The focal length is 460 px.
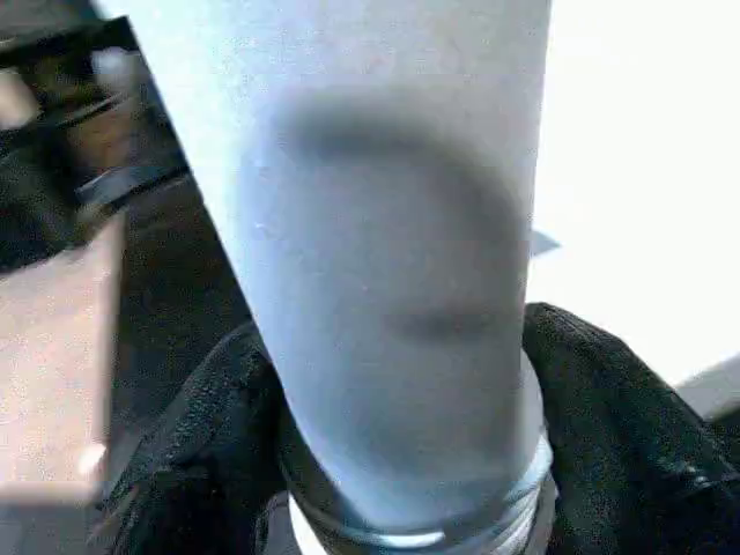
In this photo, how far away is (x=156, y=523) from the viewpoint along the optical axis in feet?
0.175

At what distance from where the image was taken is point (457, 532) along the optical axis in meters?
0.078

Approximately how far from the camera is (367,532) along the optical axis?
7.9 centimetres

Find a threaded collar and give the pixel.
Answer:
(417,527)

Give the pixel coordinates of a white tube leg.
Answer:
(382, 265)
